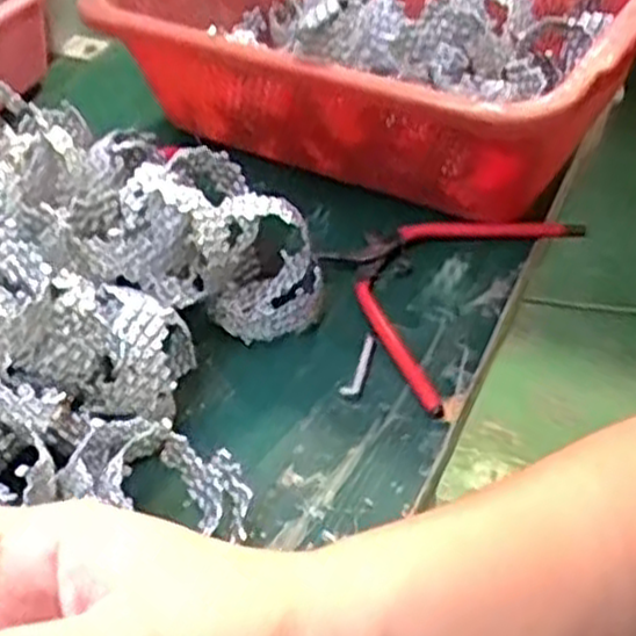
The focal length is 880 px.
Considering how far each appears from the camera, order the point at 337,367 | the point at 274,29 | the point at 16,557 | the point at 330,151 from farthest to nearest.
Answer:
1. the point at 274,29
2. the point at 330,151
3. the point at 337,367
4. the point at 16,557

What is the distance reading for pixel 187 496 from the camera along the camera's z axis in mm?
398

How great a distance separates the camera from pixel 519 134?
429 mm

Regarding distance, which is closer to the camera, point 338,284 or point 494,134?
point 494,134

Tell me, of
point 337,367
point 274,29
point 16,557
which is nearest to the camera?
point 16,557

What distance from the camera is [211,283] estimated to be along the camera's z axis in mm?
446

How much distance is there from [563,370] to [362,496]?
101.0 centimetres

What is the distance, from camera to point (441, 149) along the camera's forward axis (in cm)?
46.5

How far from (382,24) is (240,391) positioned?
0.227 m

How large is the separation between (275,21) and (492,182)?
0.262 meters

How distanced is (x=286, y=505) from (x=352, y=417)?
56 mm

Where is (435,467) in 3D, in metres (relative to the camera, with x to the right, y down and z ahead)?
(0.055, 0.069, 0.405)

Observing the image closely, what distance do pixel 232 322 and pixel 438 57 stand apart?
0.632 feet

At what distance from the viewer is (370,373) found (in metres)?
0.451

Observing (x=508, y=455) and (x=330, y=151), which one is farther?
(x=508, y=455)

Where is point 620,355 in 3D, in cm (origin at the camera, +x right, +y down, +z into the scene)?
(48.1, 6.0, 138.1)

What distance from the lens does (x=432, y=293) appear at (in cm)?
48.6

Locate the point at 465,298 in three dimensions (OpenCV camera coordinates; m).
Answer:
(0.081, -0.010, 0.477)

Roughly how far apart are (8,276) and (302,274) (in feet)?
0.502

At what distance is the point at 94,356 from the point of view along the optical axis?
396 millimetres

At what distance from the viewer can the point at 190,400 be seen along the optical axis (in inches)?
17.72

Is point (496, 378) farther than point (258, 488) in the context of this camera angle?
Yes

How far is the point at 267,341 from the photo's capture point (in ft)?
1.532
